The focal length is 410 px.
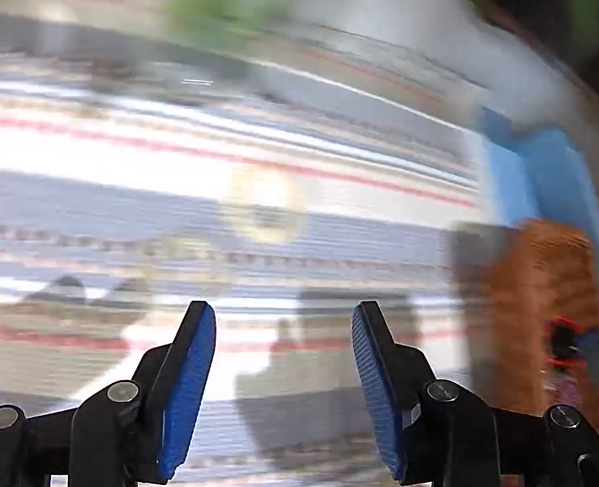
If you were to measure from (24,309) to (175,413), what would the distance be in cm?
15.1

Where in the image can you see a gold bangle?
(263, 204)

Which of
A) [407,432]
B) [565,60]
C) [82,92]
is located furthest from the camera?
[565,60]

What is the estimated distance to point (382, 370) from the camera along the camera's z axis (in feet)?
0.288

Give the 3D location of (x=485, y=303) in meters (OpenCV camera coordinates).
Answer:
(0.172, 0.058, 0.356)

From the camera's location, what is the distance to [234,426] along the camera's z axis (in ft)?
0.695

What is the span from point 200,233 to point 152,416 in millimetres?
177

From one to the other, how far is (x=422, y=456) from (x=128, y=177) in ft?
0.709

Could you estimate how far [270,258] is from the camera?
0.853ft

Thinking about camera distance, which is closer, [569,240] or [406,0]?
[406,0]

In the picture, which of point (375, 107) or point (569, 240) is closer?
point (375, 107)

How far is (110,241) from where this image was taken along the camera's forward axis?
0.211m

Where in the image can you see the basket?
(546, 282)

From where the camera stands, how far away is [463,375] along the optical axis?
311 millimetres

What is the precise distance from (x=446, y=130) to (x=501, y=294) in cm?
18.7

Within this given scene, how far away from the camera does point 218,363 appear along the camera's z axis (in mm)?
221

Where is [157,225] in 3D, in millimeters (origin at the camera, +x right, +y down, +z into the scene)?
(-81, -10, 229)

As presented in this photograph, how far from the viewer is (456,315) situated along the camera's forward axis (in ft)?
1.080

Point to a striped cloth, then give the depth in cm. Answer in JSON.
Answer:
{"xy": [28, 147], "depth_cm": 19.9}

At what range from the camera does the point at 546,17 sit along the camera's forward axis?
0.228 meters
